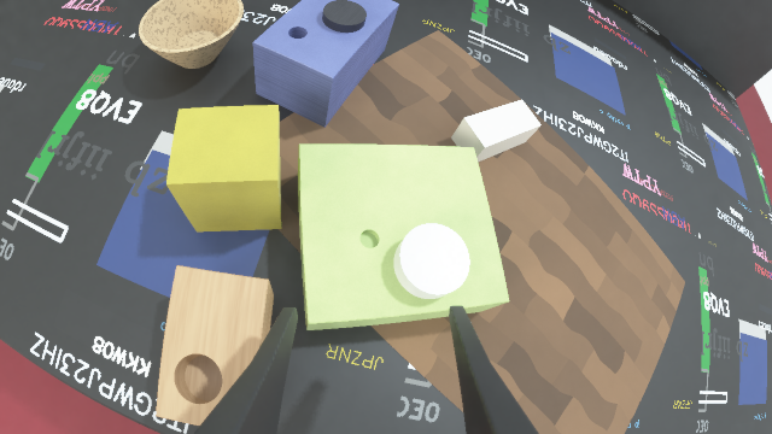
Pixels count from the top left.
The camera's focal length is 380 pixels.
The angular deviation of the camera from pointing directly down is 26°.
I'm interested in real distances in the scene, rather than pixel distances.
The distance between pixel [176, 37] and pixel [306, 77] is 14.0 centimeters.
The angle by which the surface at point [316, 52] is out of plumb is 90°.
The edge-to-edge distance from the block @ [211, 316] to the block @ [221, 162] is 3.3 centimeters.
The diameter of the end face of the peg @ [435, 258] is 3.8 centimeters.
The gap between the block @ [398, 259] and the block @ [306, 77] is 3.8 centimeters.
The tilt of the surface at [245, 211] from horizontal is 90°.
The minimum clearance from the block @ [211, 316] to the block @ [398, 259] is 1.8 centimeters.
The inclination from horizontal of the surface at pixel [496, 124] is 0°.
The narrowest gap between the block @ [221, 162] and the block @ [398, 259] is 1.1 centimeters.
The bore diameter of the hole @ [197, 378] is 2.4 centimeters.
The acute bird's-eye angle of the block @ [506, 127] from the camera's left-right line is 30°.
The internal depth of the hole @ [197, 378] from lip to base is 1.8 centimeters.
